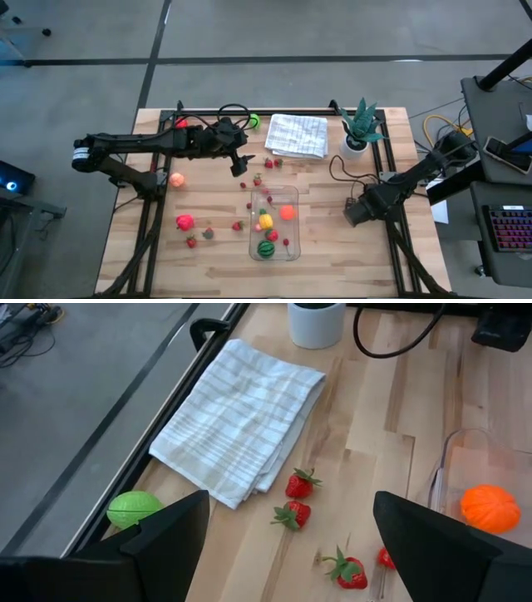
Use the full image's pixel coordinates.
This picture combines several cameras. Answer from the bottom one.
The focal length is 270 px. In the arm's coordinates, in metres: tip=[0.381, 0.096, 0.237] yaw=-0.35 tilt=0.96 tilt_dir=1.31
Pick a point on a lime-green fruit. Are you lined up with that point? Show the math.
Lime-green fruit: pixel (133, 509)
Where the gripper would land if lowered straight down: (304, 593)
Offset right in the picture: about -0.206 m
Offset up in the picture: about 0.092 m
Picture right, in the arm's axes = (cos(yaw), sin(yaw)) = (cos(-0.35), sin(-0.35)) = (0.939, -0.343)
Picture up, in the arm's axes = (-sin(yaw), cos(yaw)) = (0.343, 0.939)
Move = offset right * picture right + offset up * picture up = -0.206 * (0.939, -0.343) + 0.092 * (0.343, 0.939) = (-0.162, 0.157) m
Goal = tip + move = (0.381, 0.096) + (-0.162, 0.157) = (0.219, 0.253) m
Length of the move = sqrt((-0.162)^2 + 0.157^2) = 0.226 m
Lined up (within 0.02 m)? 0.226 >= 0.02, so no
